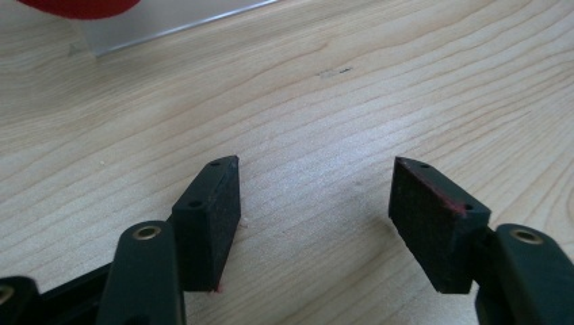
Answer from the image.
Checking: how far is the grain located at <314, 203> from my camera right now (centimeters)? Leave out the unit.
11.2
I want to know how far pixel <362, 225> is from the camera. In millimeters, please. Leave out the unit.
109
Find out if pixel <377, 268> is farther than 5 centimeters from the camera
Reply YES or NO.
YES
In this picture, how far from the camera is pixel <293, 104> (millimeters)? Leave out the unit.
135
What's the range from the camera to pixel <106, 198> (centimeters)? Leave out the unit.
10.9
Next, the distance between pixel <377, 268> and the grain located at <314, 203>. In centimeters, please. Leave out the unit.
3.2
